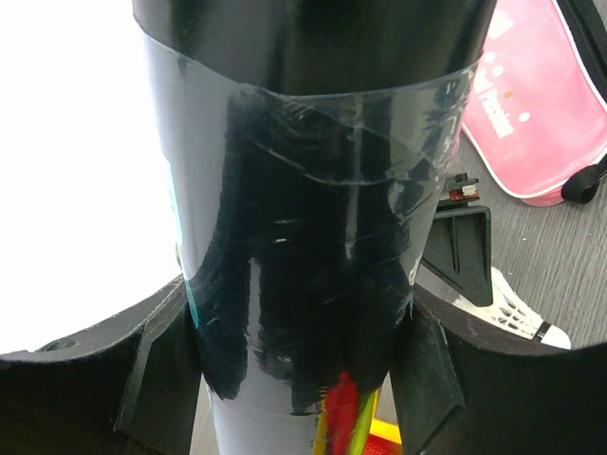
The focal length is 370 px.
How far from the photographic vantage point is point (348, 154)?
0.06 metres

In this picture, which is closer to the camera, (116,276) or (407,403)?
(407,403)

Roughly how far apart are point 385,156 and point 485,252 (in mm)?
233

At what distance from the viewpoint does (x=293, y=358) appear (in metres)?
0.09

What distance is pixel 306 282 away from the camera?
76mm

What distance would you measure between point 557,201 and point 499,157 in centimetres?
7.0

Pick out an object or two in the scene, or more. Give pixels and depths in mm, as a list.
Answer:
- black tube (303, 142): 60 mm

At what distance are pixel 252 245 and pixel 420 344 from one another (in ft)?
0.17

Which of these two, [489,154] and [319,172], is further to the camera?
[489,154]

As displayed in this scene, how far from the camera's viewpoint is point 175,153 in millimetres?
71

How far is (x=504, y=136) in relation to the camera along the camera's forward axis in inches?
14.75

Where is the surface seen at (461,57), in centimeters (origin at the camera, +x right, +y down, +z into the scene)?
(2.6, -2.8, 6.0)

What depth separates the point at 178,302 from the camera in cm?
10.5

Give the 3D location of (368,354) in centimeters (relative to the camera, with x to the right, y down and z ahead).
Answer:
(1.7, 3.2, 9.6)

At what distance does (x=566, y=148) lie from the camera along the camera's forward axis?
0.32m

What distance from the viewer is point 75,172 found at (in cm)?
59.7

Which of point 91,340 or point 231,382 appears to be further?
point 231,382

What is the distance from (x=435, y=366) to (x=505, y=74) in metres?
0.42
